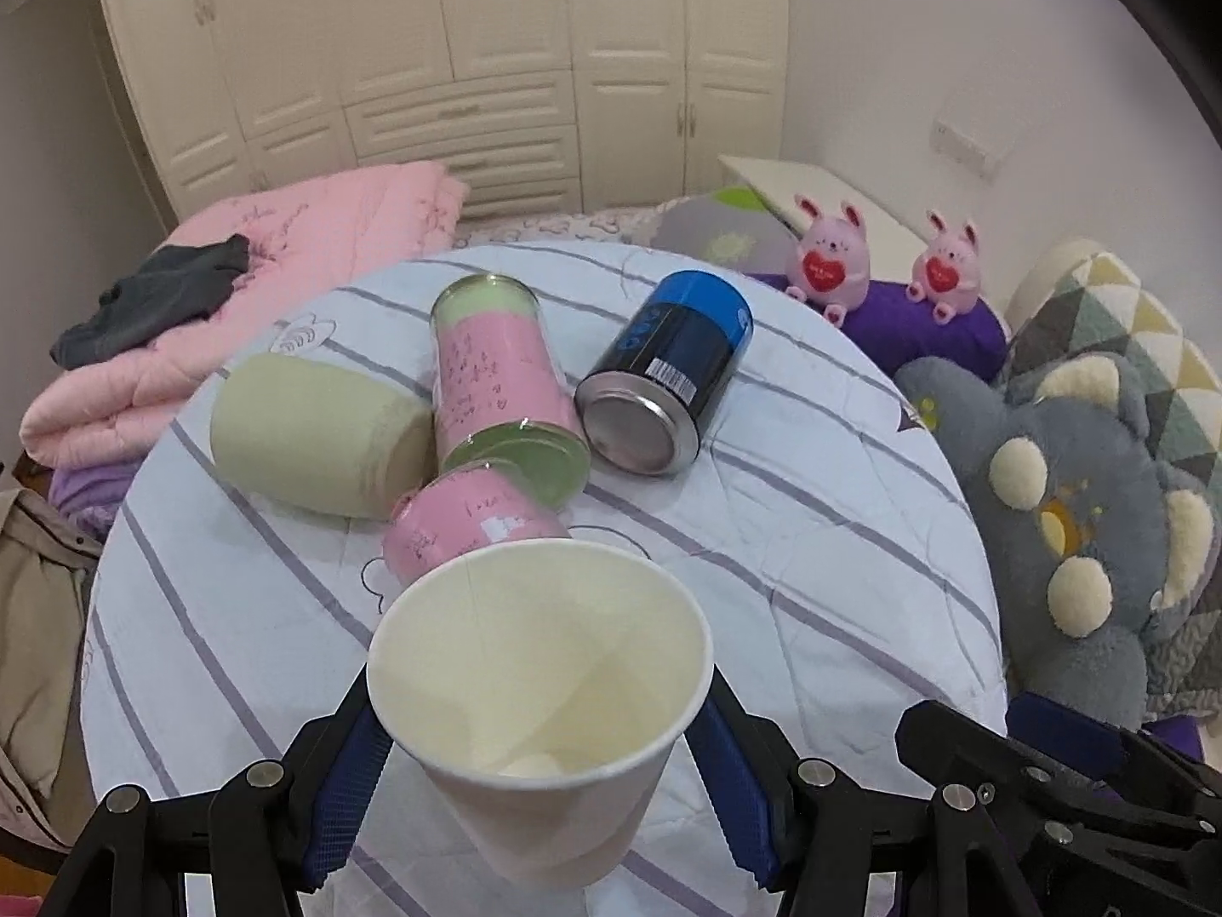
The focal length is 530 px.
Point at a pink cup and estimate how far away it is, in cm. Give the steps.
Position in the image: (474, 506)
Edges: (383, 541), (529, 497)
Size in the image = √((529 − 383)² + (541 − 497)²) = 152 px
Real size ≈ 5.6 cm
Distance = focal length × real size ÷ size in the image = 530 × 5.6 ÷ 152 = 19.5 cm
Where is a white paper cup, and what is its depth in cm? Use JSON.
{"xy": [564, 736], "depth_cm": 13.4}
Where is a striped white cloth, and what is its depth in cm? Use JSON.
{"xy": [819, 532], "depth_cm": 22.9}
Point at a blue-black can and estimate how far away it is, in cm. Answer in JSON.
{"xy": [649, 398], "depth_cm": 21.8}
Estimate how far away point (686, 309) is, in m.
0.240
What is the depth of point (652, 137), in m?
1.447
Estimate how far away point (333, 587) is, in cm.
24.0
